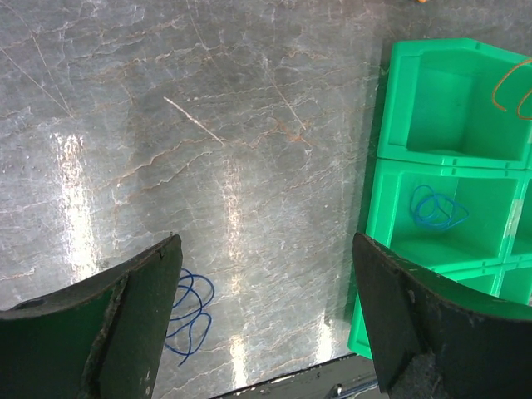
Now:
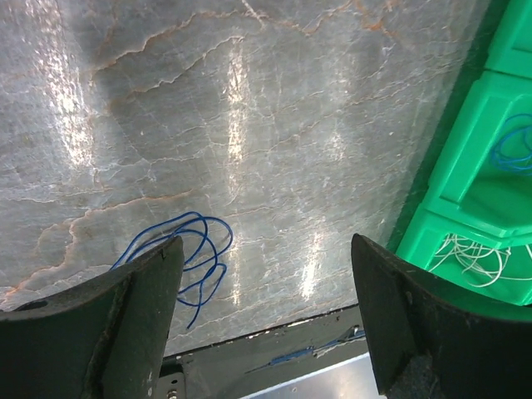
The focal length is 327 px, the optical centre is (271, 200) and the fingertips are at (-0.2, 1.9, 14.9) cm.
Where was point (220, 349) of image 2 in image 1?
out of view
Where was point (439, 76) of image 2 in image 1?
[351, 164]
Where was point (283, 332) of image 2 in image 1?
[268, 389]
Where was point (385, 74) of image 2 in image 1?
[311, 166]
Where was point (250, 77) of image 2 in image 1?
[218, 175]
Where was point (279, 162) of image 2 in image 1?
[244, 231]
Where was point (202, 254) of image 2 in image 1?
[191, 307]
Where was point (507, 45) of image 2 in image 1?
[385, 142]
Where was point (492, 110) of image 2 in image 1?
[388, 183]
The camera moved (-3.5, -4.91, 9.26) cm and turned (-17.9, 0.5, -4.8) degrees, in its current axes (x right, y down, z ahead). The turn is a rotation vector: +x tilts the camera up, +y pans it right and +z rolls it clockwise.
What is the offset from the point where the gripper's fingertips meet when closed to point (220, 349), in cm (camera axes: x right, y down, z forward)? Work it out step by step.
In image 1: out of view, so can't triangulate
Depth: about 33.9 cm
Right of the camera: about -5.3 cm
Down from the camera: about 15.6 cm
Offset = (right, down, depth) - fingertips = (-5.3, 15.6, 33.9) - (-0.2, 1.9, 14.9) = (-5.1, 13.7, 19.0) cm
Is that point where the fingertips would close? no
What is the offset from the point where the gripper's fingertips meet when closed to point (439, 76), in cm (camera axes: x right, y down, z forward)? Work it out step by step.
In image 1: (351, 164)
Lens distortion: small
Without the rotation = (351, 164) rotated by (17.9, -0.5, 4.8) degrees = (362, 61)
Shift in x = 362 - 439 = -77 px
Pixels from centre = 362 - 271 = 91 px
Depth = (focal length * move right - pixels from centre * move ahead) / shift = (327 * (-3.5) - 91 * 9.26) / (-77) = (-1144.5 - 842.66) / (-77) = -1987.16 / (-77) = 25.8 cm
Right of the camera: about 13.5 cm
Down from the camera: about -9.9 cm
Offset = (right, down, depth) - fingertips = (13.5, -9.9, 25.8) - (-0.2, 1.9, 14.9) = (13.7, -11.8, 10.9) cm
Is that point where the fingertips would close? no
